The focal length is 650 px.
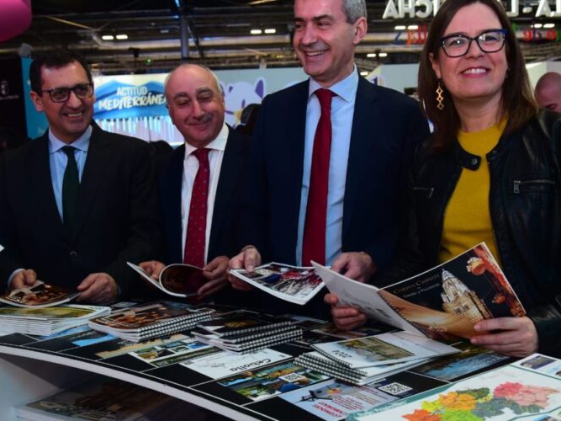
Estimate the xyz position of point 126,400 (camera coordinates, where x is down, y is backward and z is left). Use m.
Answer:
(0.60, -2.04, 0.49)

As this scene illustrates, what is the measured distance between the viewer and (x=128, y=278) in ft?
8.00

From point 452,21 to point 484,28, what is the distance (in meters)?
0.09

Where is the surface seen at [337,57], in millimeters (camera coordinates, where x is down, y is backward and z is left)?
(-500, -2121, -187)

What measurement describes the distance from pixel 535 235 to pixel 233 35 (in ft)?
50.7

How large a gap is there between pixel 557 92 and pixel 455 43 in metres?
3.89

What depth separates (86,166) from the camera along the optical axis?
2.59 metres

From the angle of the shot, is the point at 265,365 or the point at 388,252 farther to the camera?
the point at 388,252

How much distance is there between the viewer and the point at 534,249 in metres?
1.65

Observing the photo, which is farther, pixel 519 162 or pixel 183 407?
pixel 183 407

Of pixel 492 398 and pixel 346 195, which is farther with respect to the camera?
pixel 346 195

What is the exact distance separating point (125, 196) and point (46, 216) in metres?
0.32

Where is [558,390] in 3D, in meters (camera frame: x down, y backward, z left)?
(0.33, -1.20, -0.51)

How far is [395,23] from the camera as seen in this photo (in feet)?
51.2

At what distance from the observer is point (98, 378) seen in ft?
7.32

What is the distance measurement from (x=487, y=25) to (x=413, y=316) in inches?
30.8

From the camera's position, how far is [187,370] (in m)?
1.53

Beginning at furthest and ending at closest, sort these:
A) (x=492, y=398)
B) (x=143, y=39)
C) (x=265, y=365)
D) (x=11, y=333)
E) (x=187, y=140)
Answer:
1. (x=143, y=39)
2. (x=187, y=140)
3. (x=11, y=333)
4. (x=265, y=365)
5. (x=492, y=398)

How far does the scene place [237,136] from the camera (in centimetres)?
274

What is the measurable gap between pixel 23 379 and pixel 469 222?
4.64 feet

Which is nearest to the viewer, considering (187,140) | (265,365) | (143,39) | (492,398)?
(492,398)

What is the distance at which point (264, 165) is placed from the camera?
2.33m

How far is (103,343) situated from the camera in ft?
5.90
